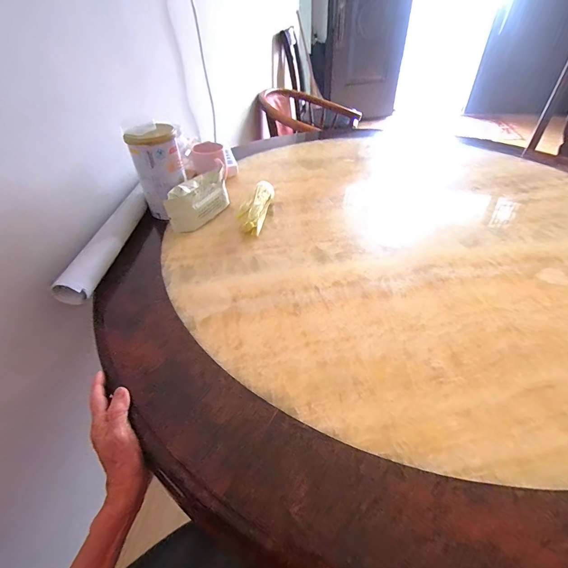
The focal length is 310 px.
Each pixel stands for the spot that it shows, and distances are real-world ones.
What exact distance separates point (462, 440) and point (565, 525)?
0.314 feet

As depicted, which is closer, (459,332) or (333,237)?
(459,332)

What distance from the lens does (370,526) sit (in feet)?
0.929

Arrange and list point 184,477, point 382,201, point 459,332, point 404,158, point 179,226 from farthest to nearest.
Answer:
point 404,158 > point 382,201 > point 179,226 > point 459,332 > point 184,477

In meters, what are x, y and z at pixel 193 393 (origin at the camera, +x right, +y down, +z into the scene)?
(-0.114, 0.137, 0.383)

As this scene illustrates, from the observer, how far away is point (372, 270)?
558 millimetres

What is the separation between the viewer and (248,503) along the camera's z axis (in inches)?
11.85

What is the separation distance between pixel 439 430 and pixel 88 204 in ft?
3.030

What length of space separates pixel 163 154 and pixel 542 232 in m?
0.800

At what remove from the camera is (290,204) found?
0.748m

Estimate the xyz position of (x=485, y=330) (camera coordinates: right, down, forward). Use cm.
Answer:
(29.8, 6.8, 45.1)

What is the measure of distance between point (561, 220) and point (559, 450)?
1.893ft

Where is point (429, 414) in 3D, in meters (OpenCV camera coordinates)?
(0.171, 0.154, 0.361)

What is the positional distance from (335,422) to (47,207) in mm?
761

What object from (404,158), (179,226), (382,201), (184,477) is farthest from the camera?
(404,158)

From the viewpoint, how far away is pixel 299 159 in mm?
953

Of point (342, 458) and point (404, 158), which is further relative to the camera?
point (404, 158)

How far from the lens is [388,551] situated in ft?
0.891

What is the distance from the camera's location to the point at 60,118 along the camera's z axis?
0.605 metres

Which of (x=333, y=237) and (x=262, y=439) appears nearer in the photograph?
(x=262, y=439)

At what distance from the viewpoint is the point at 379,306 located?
491 millimetres

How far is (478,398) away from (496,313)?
167mm

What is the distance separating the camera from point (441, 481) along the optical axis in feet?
1.016
